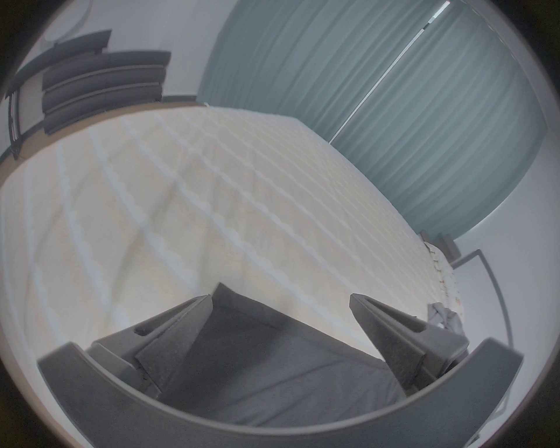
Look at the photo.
Seen from the camera, the surface at [353, 130] lies at a depth of one thousand twenty-five millimetres.
Out of the surface at [309, 269] and the surface at [379, 180], the one further from the camera is the surface at [379, 180].
From the surface at [171, 282] to the surface at [353, 130] it is one thousand four hundred three millimetres.
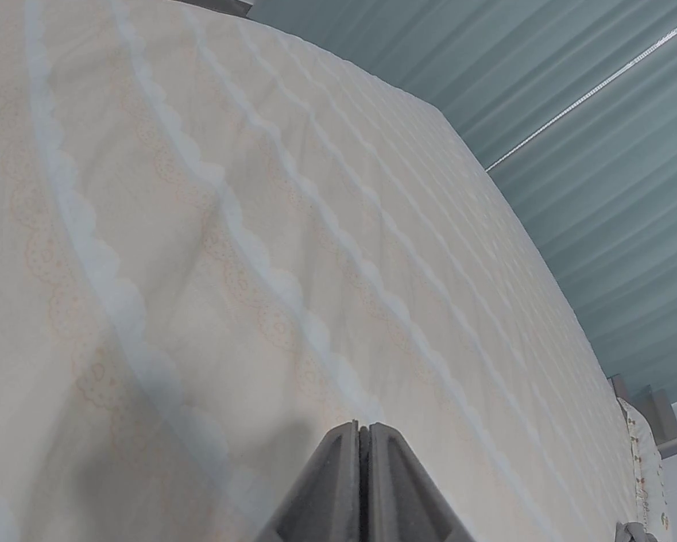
Seen from the camera, the surface at [614, 363] lies at a depth of one thousand one hundred twenty-three millimetres.
Out of the surface at [124, 353] and the surface at [294, 337], the one further from the camera is the surface at [294, 337].
From the surface at [239, 287] to the surface at [478, 308] it is two hundred sixty-nine millimetres.
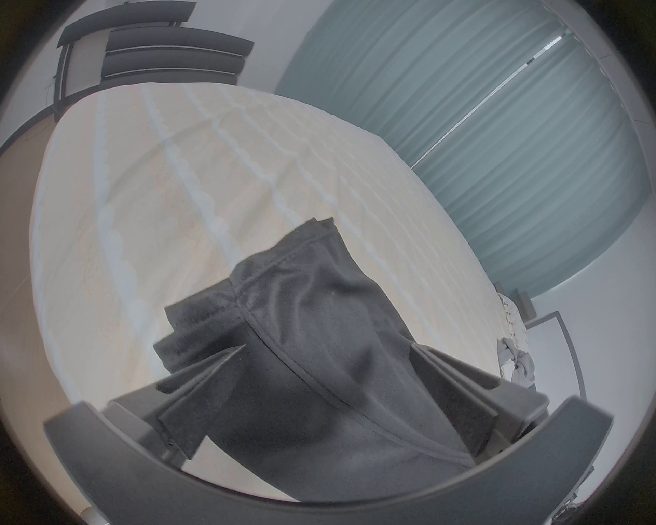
Seen from the camera, the surface at [427, 137] lies at a depth of one thousand fifty millimetres.
Out of the surface at [472, 280] and the surface at [386, 297], the one further from the camera is the surface at [472, 280].
From the surface at [172, 266] to the surface at [243, 199] it is eighty-eight millimetres.
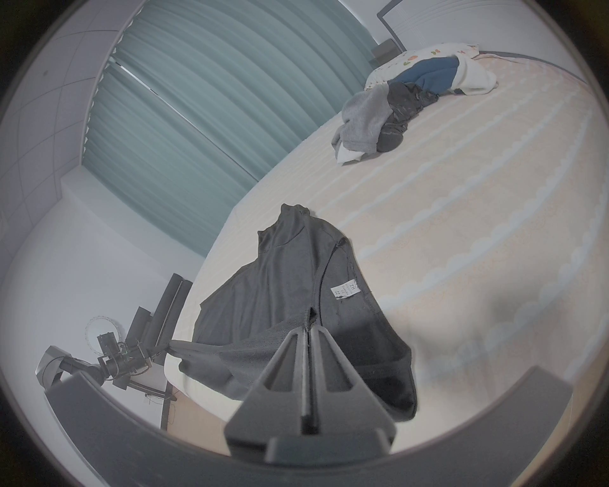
Seen from the camera, the surface at [207, 194] lies at a depth of one thousand six hundred forty-seven millimetres.
Out of the surface at [397, 224] and the surface at [398, 180], the one further from the camera is the surface at [398, 180].
From the surface at [207, 194] to the surface at [398, 180] it is one thousand nine hundred thirty-seven millimetres.
